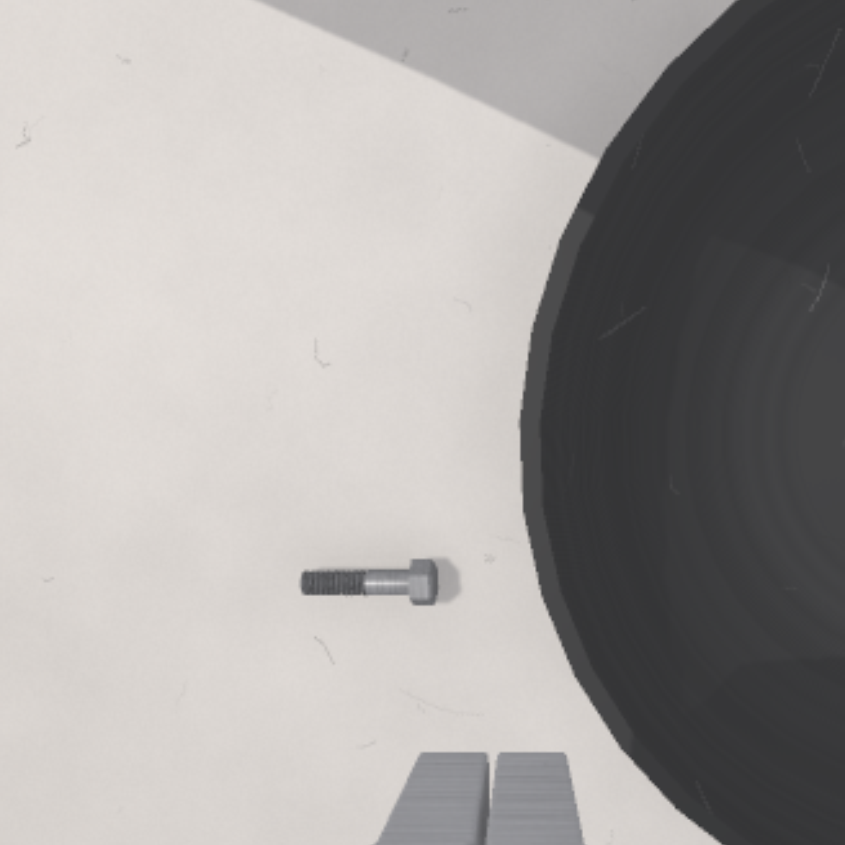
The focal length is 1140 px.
finger alignment to the bolt (centimeters; count right and down as positive) = -2.7, -0.1
pixel (24,109) side relative to gripper (left/right) = left
the bolt depth along approach from the fingertips (centimeters) = 7.9
Image up/down needed from the gripper axis for pixel (24,109) = up
remaining TCP advance to pixel (24,109) (centimeters) = 9.8
